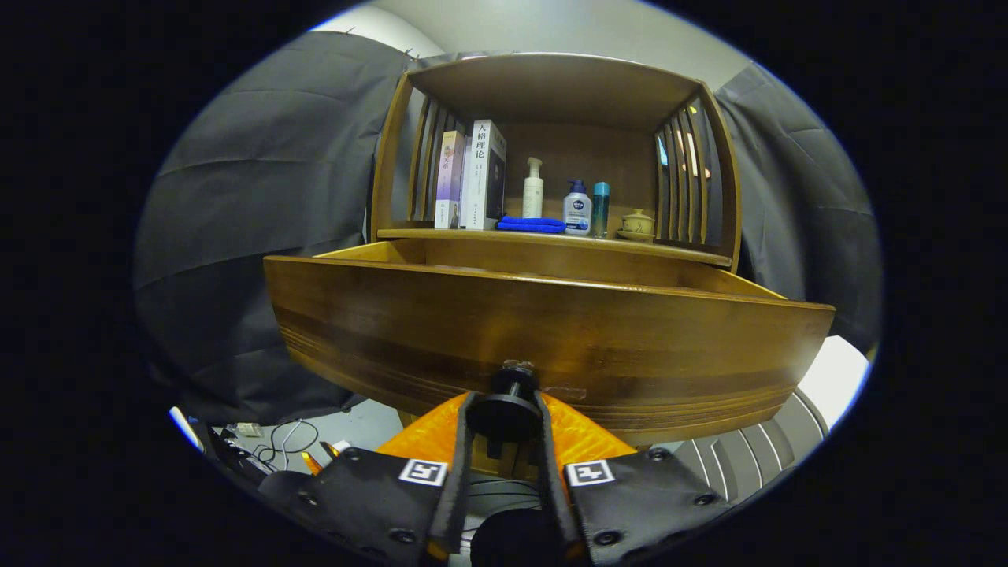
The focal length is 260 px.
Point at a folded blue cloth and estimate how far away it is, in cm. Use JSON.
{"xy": [531, 221], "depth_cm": 47.5}
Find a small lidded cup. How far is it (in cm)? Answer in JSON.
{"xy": [636, 224], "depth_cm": 49.5}
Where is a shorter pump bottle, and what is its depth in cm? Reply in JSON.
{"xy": [577, 209], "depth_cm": 49.4}
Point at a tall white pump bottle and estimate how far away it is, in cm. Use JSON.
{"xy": [533, 187], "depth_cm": 50.6}
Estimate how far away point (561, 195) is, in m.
0.60
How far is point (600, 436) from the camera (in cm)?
8.6
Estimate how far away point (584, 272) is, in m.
0.35
